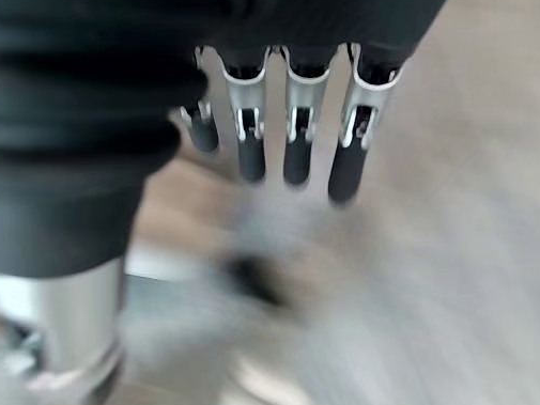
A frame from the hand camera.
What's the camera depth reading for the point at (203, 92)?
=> The camera depth at the point at (203, 92) is 0.084 m.
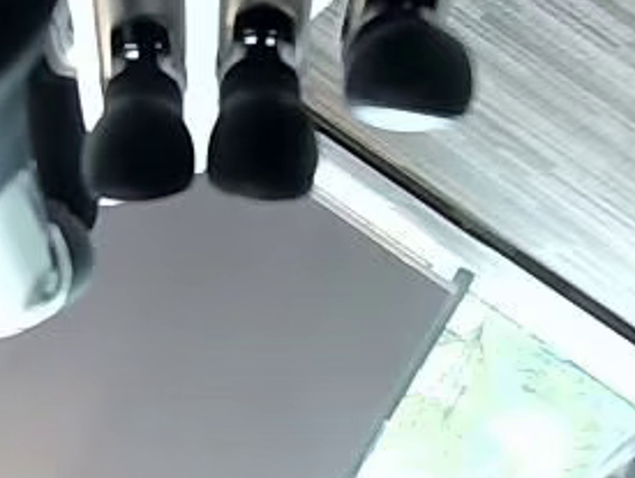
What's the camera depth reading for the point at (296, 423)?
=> The camera depth at the point at (296, 423) is 1.268 m.
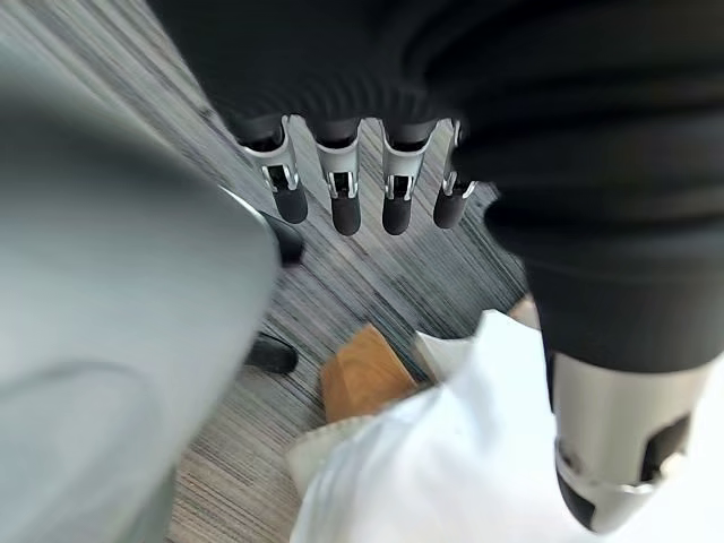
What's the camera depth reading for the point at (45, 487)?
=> The camera depth at the point at (45, 487) is 0.102 m.
